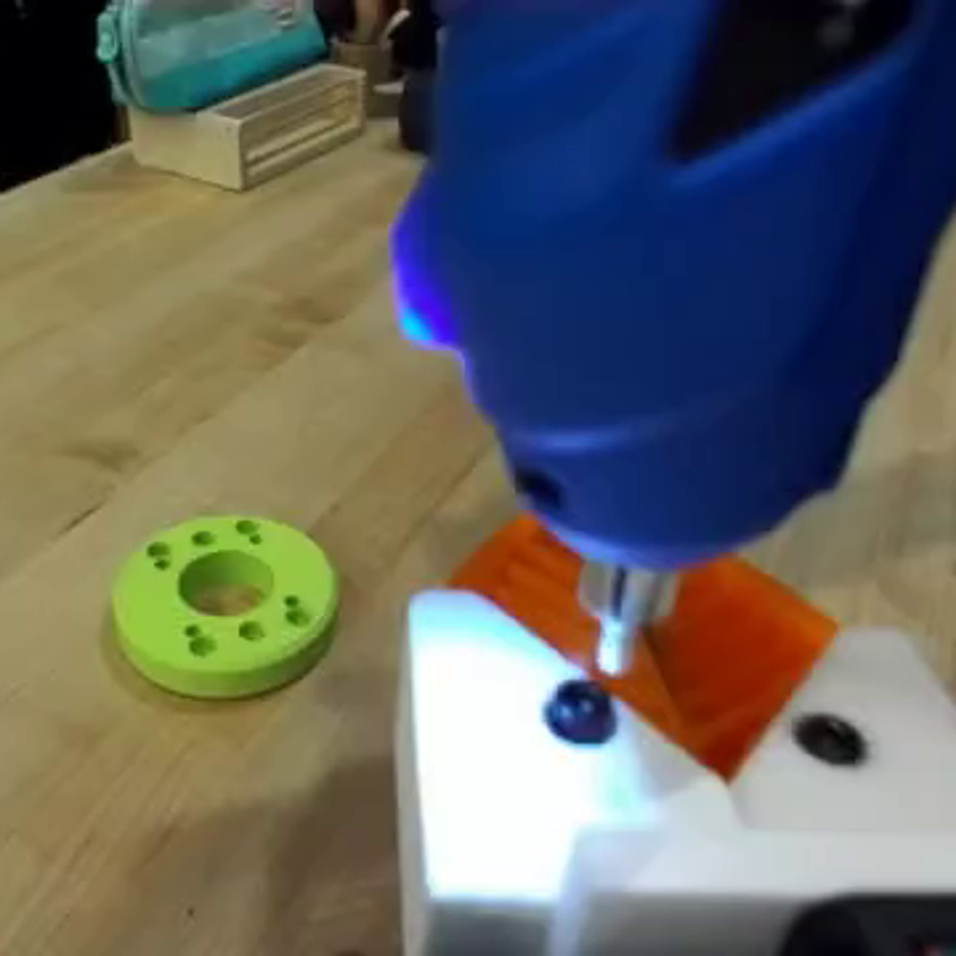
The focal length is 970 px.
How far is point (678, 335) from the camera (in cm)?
10.5
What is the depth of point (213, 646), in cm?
36.1
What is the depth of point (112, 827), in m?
0.319
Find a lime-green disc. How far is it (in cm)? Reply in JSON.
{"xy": [227, 582], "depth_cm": 40.3}
